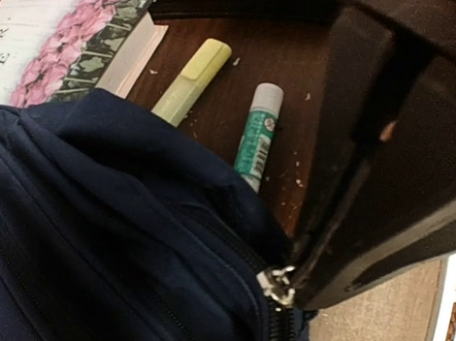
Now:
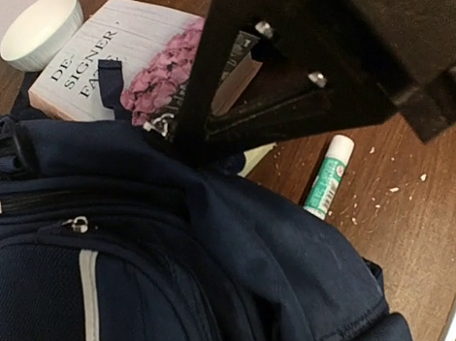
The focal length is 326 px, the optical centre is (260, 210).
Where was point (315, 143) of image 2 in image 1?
[238, 100]
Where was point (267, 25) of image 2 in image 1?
moved
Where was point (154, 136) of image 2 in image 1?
moved
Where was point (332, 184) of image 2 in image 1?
[262, 142]
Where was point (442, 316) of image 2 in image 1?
[432, 280]
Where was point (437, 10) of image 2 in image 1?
on the gripper
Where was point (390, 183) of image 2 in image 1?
hidden
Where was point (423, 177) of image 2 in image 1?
hidden
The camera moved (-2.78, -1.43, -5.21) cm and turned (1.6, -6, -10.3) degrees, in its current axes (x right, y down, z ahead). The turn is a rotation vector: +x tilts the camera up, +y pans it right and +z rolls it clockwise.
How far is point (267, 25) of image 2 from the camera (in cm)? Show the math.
Same point in image 1: it moved, so can't triangulate
Depth: about 7.7 cm
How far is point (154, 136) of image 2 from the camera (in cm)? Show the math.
Same point in image 1: it moved, so can't triangulate
Depth: about 12.5 cm
